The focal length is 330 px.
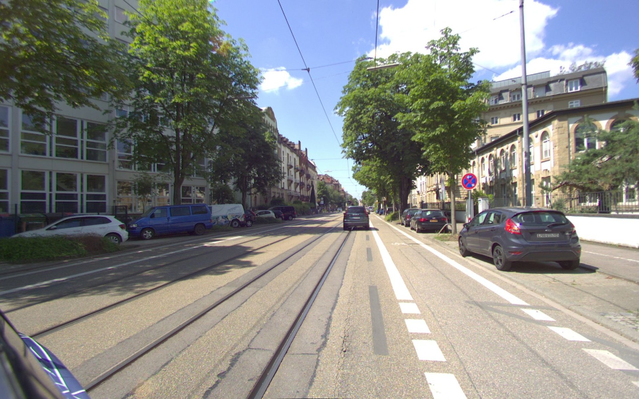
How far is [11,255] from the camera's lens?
10078 millimetres

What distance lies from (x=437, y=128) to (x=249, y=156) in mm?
25412

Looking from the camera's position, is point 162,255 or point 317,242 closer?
point 162,255

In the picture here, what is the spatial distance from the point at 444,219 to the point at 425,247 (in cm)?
679

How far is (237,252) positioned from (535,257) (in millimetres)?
8681

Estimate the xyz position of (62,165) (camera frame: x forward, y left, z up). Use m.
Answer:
(22.39, 17.02, 2.15)

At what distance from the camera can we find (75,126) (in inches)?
991

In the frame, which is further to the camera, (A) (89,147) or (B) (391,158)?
(B) (391,158)

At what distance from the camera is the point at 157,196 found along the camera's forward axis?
2813 cm

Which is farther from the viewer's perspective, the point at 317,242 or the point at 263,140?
the point at 263,140

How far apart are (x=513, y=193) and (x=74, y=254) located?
34.2m

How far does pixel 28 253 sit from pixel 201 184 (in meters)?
28.1

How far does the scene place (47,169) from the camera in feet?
71.2

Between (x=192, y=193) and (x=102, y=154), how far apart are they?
1274cm

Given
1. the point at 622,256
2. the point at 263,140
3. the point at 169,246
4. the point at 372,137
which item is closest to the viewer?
the point at 622,256

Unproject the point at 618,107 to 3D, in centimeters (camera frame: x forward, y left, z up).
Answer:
(2200, -2011, 585)

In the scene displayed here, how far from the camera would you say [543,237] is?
729cm

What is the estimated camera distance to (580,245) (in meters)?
7.05

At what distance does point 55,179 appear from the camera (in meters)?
22.2

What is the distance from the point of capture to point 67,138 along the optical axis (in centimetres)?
2277

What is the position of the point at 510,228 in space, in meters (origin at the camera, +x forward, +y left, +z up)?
(7.55, -4.45, -0.66)

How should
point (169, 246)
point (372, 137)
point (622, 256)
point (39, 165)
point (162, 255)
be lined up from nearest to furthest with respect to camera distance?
point (622, 256), point (162, 255), point (169, 246), point (39, 165), point (372, 137)

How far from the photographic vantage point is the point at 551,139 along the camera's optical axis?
24964 mm
